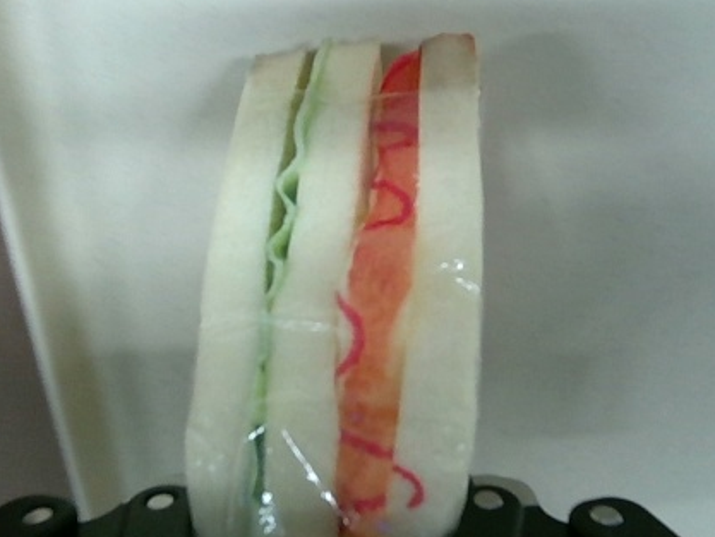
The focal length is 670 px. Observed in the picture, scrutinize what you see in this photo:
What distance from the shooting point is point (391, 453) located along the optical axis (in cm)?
10.1

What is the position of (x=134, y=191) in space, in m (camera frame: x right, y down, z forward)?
(-0.054, -0.019, 0.164)

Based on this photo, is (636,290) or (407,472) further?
(636,290)

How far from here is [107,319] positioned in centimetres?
18.0

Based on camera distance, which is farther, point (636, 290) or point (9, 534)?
point (636, 290)

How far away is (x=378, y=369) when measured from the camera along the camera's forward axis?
0.10 meters

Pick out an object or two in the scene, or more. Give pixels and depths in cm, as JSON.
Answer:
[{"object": "smooth cream tray", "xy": [703, 66], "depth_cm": 14.5}, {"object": "sandwich", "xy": [342, 323], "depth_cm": 10.9}]

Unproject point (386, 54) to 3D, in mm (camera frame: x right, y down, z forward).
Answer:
(7, -48, 146)

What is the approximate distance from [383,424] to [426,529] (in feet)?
0.05

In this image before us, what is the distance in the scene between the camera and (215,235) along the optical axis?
0.395 ft

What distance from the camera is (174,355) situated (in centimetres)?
18.4

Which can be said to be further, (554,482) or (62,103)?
(554,482)

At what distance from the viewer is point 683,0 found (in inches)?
5.48

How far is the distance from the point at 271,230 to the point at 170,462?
110 mm

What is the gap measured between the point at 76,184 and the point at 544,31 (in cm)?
11.6

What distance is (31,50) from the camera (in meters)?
0.15

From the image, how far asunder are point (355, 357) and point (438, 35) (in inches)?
2.77

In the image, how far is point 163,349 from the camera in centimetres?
18.3
